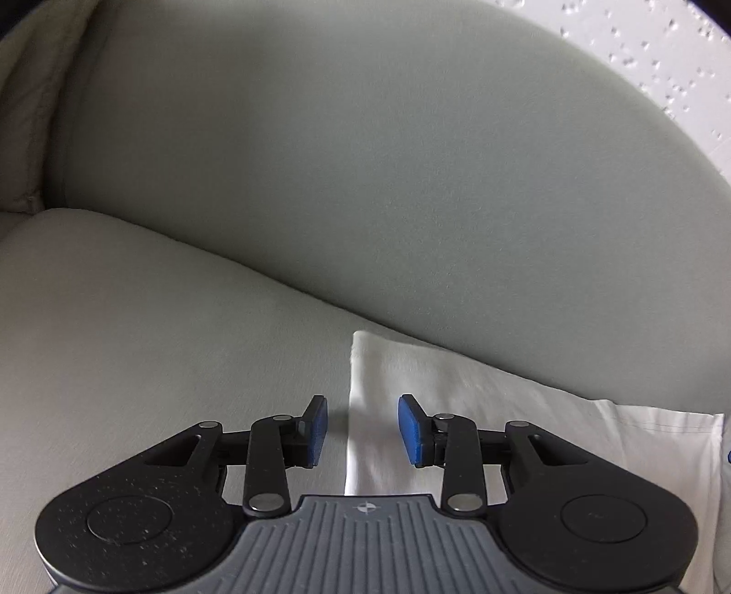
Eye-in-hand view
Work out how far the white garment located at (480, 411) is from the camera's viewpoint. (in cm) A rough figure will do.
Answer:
18 centimetres
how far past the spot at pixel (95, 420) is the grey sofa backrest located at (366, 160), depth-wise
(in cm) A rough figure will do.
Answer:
9 centimetres
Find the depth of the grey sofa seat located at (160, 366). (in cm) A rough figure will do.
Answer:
16 centimetres
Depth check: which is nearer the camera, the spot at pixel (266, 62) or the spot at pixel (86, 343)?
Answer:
The spot at pixel (86, 343)
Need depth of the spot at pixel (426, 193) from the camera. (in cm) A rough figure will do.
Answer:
22 centimetres
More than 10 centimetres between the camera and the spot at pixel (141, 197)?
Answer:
Yes
